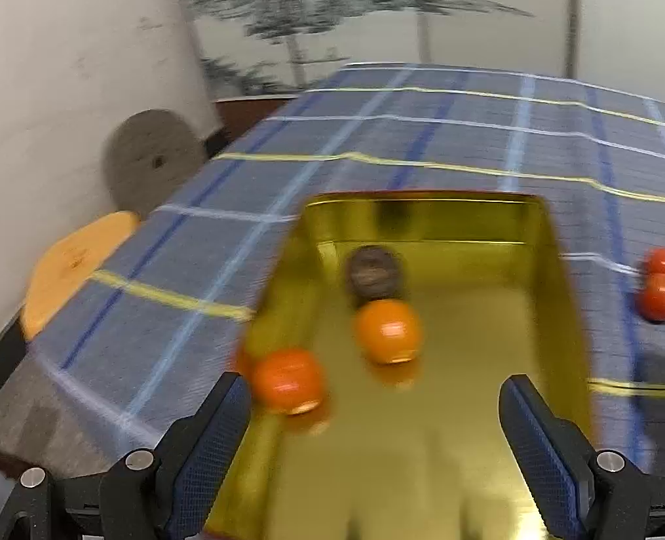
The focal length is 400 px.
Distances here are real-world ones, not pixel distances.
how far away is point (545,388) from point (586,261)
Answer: 11.6cm
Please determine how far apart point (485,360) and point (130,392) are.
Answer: 24.2cm
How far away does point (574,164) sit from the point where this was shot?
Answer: 34.8cm
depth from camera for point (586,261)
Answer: 25.7cm
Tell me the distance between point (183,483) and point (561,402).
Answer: 20.0cm
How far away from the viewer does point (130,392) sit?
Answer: 25.4cm
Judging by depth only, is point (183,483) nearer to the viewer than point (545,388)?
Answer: yes
